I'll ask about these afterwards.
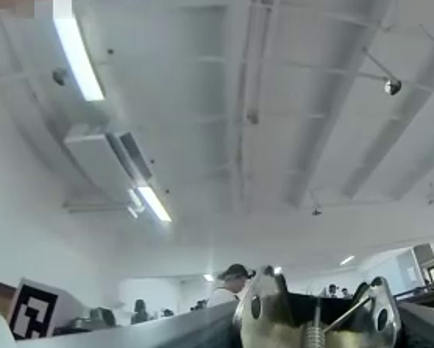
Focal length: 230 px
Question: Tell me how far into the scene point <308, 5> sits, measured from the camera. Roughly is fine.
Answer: about 7 feet

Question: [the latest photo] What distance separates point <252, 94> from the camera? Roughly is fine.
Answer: about 9 feet

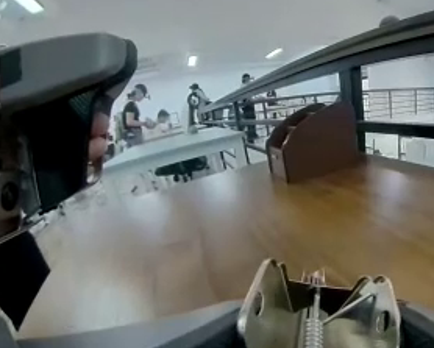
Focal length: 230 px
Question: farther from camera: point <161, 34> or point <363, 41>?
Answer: point <161, 34>

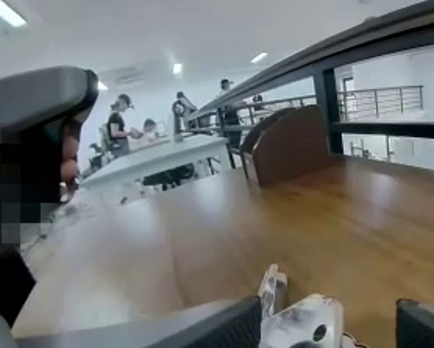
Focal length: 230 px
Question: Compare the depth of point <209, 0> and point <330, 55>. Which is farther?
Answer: point <209, 0>

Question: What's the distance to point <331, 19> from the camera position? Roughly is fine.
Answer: about 14 feet

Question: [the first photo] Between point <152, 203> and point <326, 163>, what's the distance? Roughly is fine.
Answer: about 10 feet

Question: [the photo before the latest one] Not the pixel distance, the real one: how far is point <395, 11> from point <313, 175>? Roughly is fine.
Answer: about 22 feet

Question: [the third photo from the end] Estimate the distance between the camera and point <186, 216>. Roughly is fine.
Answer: about 18 feet

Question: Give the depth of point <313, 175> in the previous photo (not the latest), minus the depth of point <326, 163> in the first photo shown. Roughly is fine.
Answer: -12 feet

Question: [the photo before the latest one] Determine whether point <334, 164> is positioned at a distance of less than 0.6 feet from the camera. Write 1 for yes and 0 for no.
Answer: 0

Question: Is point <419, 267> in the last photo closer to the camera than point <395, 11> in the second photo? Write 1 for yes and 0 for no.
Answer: 1

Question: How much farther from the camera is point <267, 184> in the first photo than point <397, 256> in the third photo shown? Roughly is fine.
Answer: 15 feet

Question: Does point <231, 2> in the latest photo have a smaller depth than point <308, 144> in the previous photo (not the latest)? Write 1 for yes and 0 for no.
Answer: 0

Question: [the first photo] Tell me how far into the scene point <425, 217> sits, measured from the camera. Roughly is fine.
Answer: about 14 feet

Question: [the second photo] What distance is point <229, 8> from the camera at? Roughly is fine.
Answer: about 13 feet

